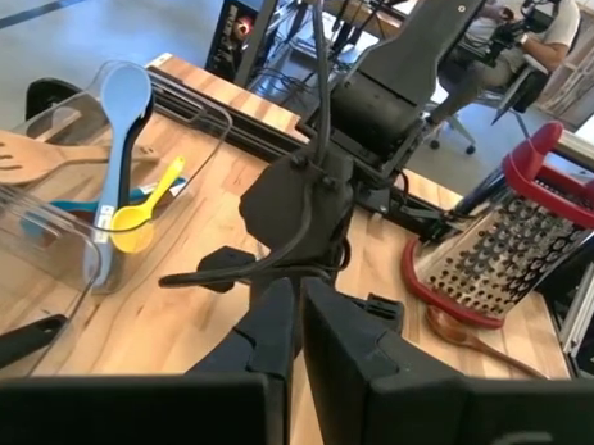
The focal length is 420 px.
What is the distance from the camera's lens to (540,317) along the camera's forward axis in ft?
2.14

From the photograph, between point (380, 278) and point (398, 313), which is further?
point (380, 278)

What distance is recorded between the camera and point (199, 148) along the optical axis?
0.61m

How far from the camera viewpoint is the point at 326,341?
0.08m

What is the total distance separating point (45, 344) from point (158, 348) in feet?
0.31

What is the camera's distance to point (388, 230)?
0.66 meters

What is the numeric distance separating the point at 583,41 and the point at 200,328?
4.66m

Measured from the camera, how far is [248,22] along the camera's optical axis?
2.28 meters

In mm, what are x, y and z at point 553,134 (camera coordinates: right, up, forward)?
(266, 92, 453)

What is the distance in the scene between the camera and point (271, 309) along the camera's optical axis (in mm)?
84

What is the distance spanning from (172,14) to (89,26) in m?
0.78

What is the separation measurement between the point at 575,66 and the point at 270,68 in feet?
9.94

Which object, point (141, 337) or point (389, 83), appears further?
point (141, 337)

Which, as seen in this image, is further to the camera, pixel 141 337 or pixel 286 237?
pixel 141 337

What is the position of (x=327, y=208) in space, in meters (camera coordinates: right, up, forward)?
(0.019, 0.009, 0.264)

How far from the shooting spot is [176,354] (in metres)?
0.38

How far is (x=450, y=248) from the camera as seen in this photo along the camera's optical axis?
0.53 meters
